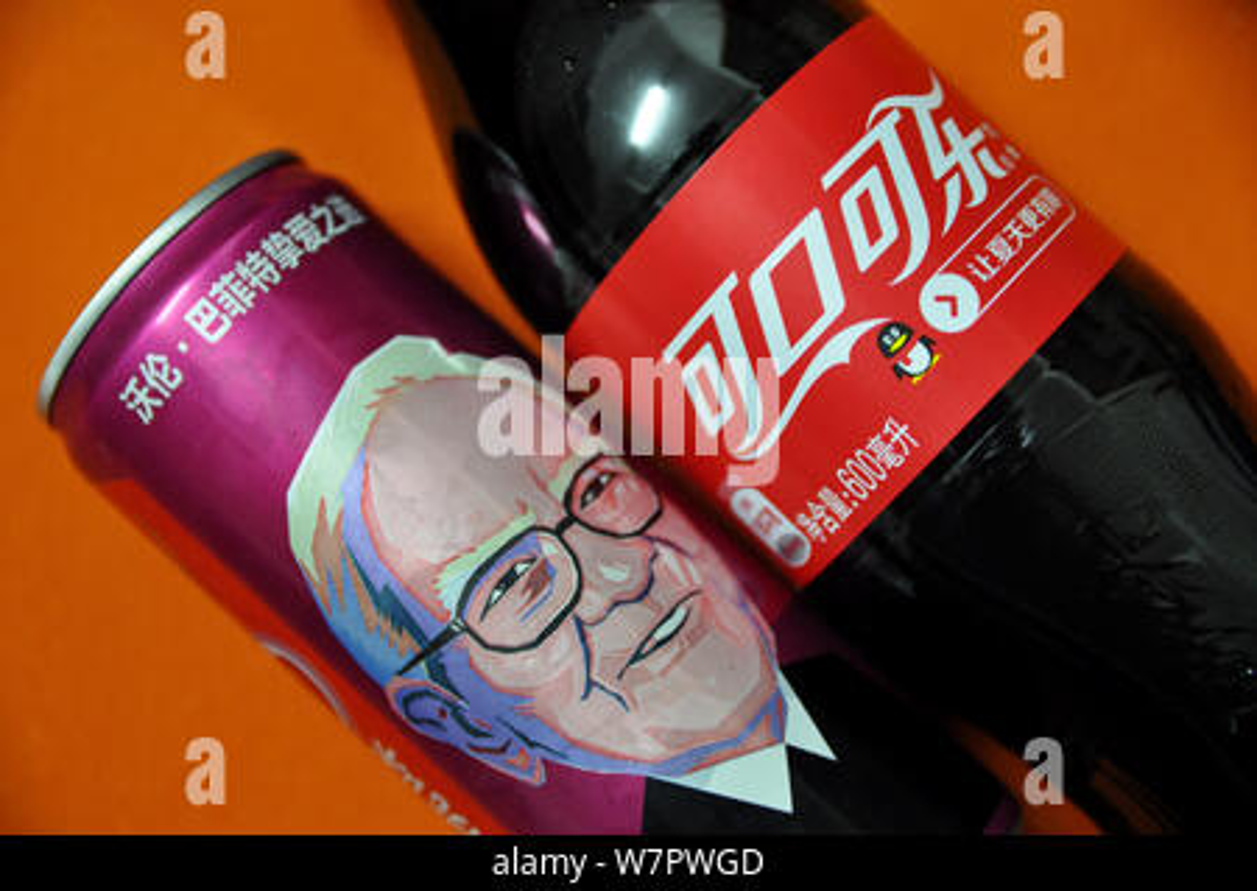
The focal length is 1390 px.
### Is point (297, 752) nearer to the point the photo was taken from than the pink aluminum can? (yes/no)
no

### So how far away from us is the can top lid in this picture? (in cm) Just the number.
20.3

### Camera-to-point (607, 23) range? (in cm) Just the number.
20.5

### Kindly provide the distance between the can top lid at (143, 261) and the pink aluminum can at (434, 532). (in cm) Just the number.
5.8

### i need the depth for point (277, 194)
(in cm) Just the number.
21.0

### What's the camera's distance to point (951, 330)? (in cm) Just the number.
19.5

